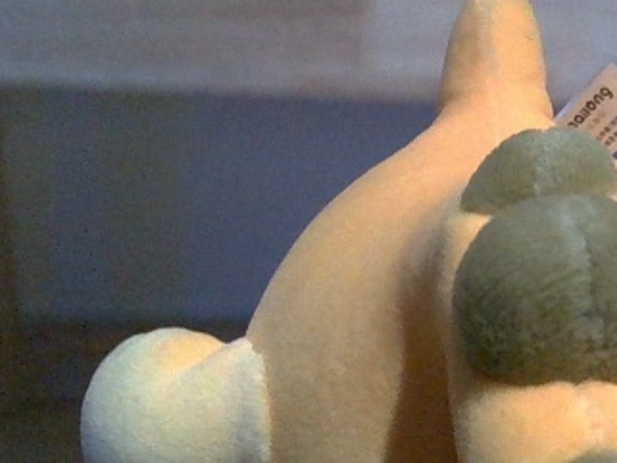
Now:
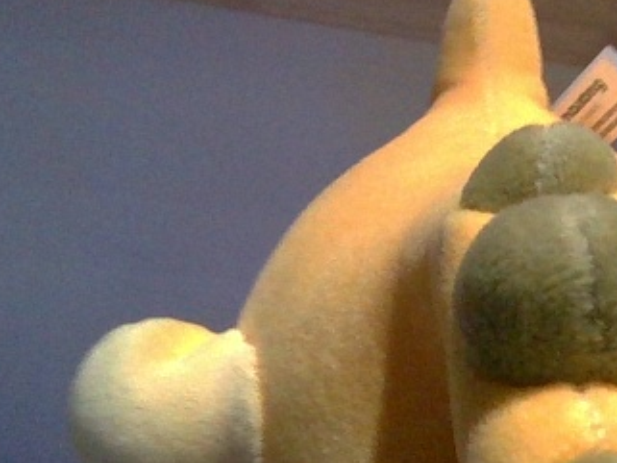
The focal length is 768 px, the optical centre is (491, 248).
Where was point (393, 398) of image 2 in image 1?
moved
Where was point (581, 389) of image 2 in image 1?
moved
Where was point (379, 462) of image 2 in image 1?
moved
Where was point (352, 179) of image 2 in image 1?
moved
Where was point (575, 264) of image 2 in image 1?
moved
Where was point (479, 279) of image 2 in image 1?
moved
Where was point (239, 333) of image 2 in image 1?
moved
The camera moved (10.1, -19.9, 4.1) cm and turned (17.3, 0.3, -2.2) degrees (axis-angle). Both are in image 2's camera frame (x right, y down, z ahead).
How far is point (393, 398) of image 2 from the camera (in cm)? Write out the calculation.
Match in image 1: it moved, so can't triangulate
Depth by eye ≈ 11.5 cm
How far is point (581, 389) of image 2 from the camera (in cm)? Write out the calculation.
Match in image 1: it moved, so can't triangulate
Depth by eye ≈ 7.0 cm
